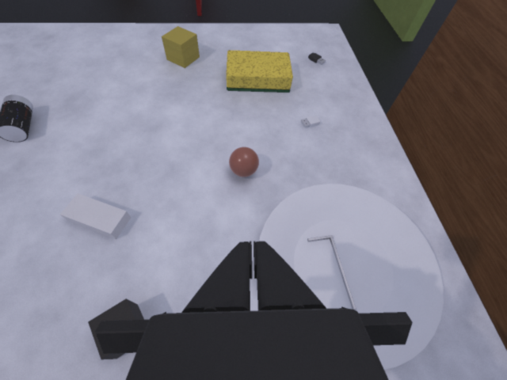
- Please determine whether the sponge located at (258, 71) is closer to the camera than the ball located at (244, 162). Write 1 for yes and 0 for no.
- 0
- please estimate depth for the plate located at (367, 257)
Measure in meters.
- About 0.309 m from the camera.
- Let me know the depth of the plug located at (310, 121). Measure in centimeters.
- That's 41.5 cm.
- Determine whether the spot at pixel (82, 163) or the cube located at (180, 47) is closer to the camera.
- The spot at pixel (82, 163).
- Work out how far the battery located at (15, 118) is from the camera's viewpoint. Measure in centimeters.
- The battery located at (15, 118) sits about 35.8 cm away.
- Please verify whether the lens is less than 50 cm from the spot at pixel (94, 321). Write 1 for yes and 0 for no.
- 1
